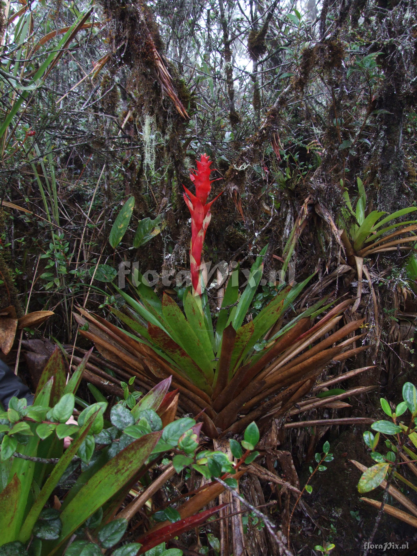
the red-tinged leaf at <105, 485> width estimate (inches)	1.7
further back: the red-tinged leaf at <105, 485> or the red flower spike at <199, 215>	red flower spike
